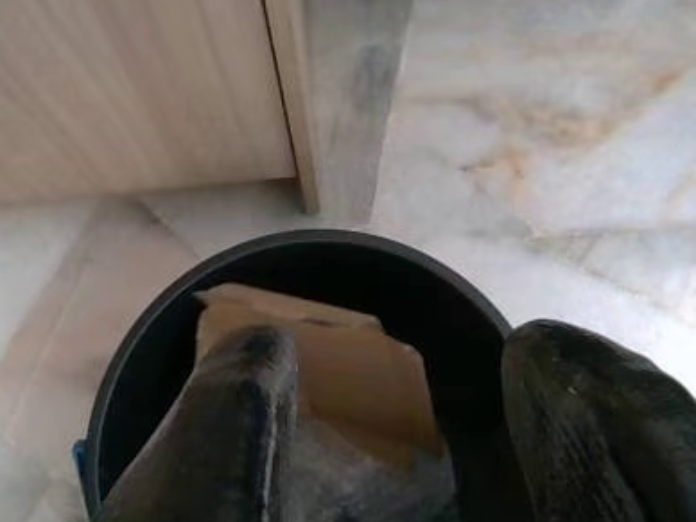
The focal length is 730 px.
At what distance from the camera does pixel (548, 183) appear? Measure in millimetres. The depth is 774 millimetres.
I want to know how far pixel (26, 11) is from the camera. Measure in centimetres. Somewhere near 42.9 centimetres.
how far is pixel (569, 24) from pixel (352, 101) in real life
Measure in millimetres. About 258 millimetres, straight-line.
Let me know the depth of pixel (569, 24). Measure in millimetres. Its depth is about 840 millimetres.
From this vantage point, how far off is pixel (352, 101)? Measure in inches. The camera is 32.1 inches from pixel (352, 101).
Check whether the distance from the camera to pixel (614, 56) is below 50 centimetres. No.
